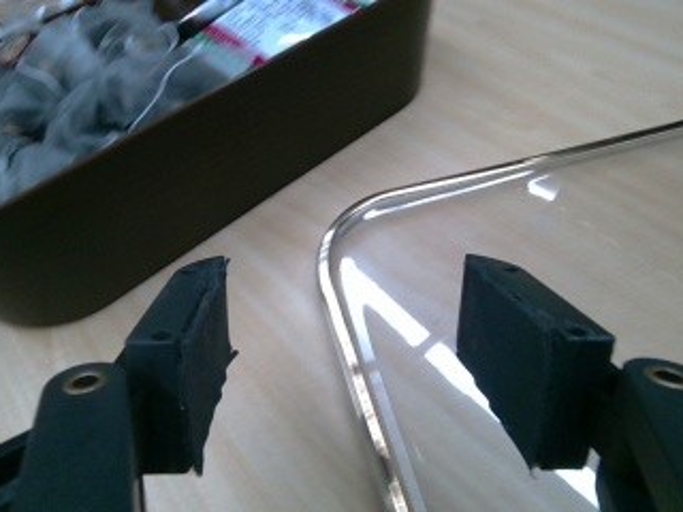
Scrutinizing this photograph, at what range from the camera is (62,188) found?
0.132 meters

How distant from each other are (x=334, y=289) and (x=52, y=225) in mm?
100

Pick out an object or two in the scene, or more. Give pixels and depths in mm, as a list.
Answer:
- tray (205,182): 174 mm

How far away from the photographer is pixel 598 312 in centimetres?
17.4

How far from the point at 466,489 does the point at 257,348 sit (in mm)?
81

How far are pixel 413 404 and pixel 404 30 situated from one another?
0.155 meters

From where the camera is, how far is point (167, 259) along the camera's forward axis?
0.606 feet

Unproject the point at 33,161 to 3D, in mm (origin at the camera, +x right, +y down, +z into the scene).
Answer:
(-106, -33, 151)

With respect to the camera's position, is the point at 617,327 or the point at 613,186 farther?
the point at 613,186

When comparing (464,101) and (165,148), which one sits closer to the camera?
(165,148)

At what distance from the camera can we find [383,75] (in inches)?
8.39

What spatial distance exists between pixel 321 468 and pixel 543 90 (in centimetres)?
21.7

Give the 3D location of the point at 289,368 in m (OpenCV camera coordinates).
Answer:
(-0.019, 0.039, 0.163)

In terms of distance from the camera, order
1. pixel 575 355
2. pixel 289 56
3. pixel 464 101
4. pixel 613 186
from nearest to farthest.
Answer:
pixel 575 355 → pixel 289 56 → pixel 613 186 → pixel 464 101

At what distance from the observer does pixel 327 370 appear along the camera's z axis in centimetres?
16.2

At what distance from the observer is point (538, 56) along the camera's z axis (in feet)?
0.883

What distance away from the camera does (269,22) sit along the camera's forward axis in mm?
203

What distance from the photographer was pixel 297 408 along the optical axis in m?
0.154
